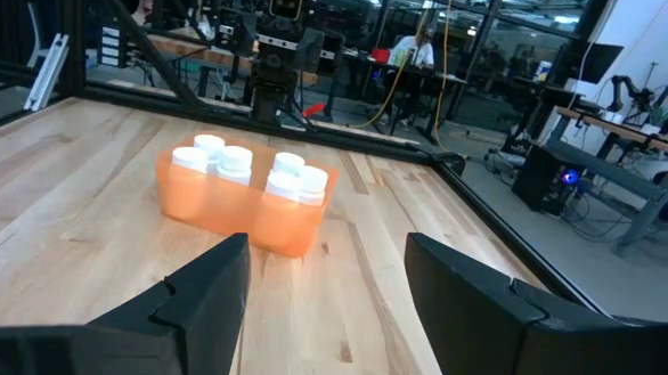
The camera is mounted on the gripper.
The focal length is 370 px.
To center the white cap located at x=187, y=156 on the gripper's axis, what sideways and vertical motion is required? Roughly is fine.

13 cm left, 5 cm down

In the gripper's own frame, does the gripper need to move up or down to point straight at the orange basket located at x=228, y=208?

down

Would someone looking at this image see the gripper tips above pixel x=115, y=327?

yes

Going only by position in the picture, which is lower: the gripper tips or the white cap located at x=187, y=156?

the gripper tips

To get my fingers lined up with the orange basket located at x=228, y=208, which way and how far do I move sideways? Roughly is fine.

8 cm left

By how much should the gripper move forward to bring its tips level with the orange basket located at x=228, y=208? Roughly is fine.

25 cm

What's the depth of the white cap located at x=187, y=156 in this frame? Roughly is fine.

38 cm

